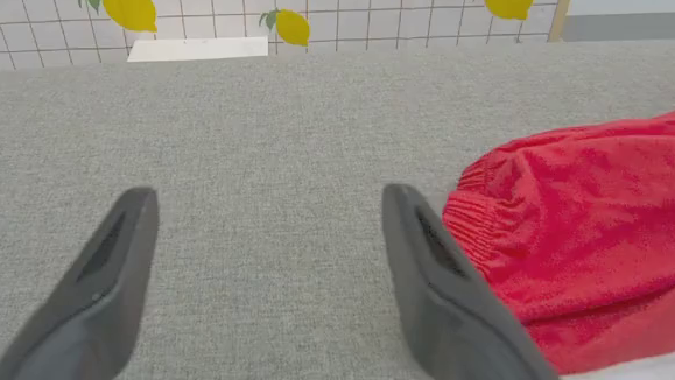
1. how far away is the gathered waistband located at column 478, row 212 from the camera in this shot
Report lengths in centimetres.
The depth is 23.3 cm.
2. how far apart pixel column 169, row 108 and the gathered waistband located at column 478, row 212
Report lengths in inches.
Best guess: 7.8 in.
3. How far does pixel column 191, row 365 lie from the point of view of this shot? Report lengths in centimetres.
20.6 cm.
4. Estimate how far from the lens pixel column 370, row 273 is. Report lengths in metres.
About 0.241 m.
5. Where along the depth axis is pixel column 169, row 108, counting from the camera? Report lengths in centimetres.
Around 33.9 cm.
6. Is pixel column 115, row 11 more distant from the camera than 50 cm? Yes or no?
yes
